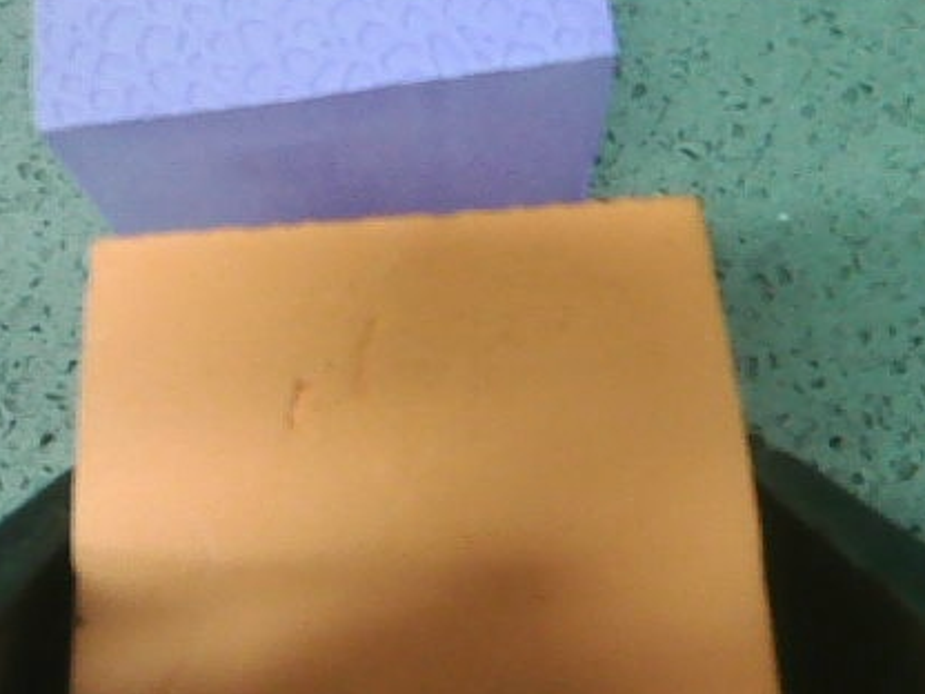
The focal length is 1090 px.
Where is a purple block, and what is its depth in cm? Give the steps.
Position in the image: (319, 1)
Edge pixels: (36, 10), (608, 10)
Size in pixels = 608 - 36 = 572 px
Actual size ≈ 6.0 cm
Depth = focal length * actual size / size in pixels = 1090 * 6.0 / 572 = 11.4 cm
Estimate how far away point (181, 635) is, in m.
0.09
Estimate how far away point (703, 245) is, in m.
0.10
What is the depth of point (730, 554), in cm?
8.9
